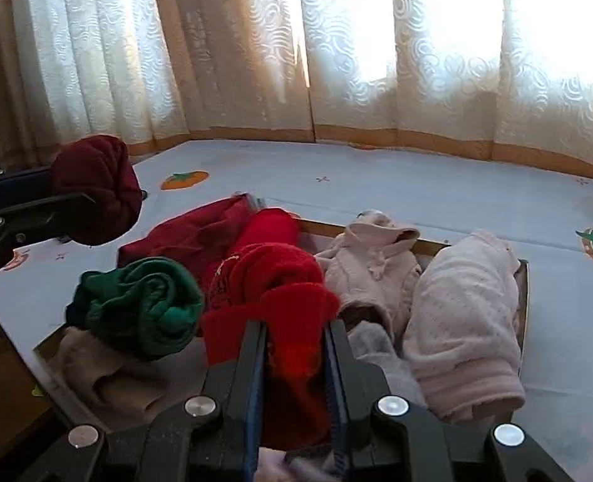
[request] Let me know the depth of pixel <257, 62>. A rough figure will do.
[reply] 65 centimetres
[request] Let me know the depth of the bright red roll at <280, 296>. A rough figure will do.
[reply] 11 centimetres
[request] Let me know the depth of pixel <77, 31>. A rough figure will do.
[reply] 80 centimetres
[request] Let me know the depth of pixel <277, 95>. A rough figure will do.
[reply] 68 centimetres
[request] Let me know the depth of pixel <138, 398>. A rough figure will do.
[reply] 21 centimetres
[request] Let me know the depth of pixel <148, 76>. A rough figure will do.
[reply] 81 centimetres
